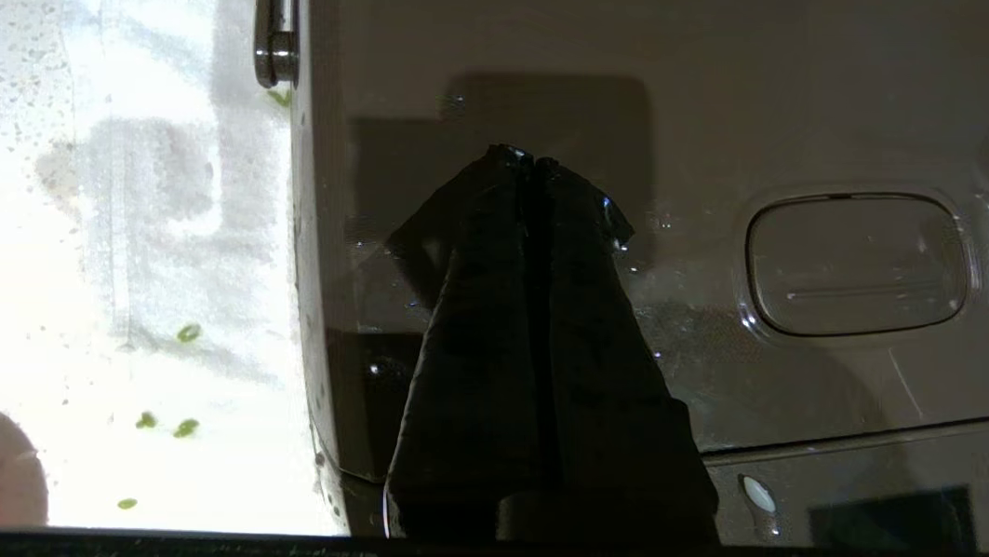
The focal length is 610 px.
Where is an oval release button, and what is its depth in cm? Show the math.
Pixel: (859, 264)
Edge pixels: (852, 194), (860, 334)
Size in the image = sqrt((860 - 852)**2 + (334 - 194)**2) = 140 px
Actual size ~ 4.4 cm
Distance from the camera = focal length * actual size / size in the image = 610 * 4.4 / 140 = 19.2 cm
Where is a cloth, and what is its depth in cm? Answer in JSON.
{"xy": [148, 167], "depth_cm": 30.7}
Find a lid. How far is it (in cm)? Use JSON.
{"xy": [706, 54], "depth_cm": 19.7}
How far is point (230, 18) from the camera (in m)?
0.33
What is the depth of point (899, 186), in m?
0.19
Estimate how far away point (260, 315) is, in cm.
30.5
